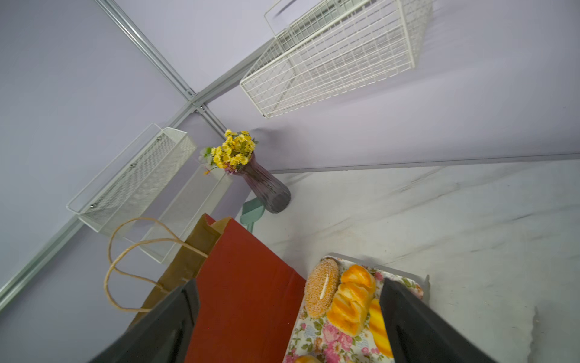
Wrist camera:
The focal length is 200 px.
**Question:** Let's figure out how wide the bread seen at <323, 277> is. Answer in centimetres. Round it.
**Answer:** I'd estimate 6 centimetres.

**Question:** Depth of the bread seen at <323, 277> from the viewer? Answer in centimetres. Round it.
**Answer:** Roughly 42 centimetres from the viewpoint.

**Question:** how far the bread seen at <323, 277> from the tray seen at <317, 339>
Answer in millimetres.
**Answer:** Just about 108 millimetres.

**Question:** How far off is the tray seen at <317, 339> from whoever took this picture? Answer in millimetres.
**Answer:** It's roughly 403 millimetres from the lens.

